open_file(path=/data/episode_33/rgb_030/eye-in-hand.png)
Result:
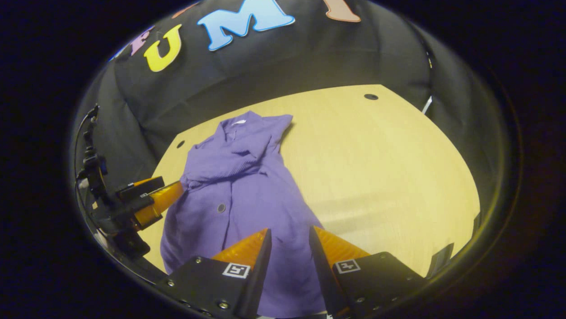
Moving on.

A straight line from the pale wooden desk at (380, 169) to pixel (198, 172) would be 386 millimetres long.
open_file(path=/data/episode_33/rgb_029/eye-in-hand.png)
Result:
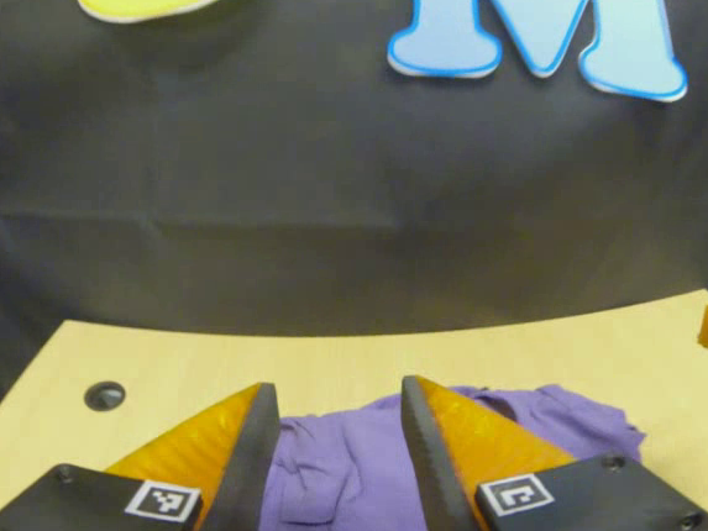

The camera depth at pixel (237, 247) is 470 millimetres.
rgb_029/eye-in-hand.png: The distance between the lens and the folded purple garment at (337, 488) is 307 millimetres.
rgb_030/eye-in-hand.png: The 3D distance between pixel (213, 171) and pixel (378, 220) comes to 333 millimetres.
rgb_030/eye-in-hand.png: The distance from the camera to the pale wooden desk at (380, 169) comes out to 225 millimetres.
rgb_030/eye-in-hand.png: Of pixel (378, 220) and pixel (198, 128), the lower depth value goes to pixel (378, 220).
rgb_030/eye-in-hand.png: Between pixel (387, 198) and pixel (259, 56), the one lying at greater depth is pixel (259, 56).
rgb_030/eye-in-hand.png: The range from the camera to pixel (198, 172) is 300 millimetres.
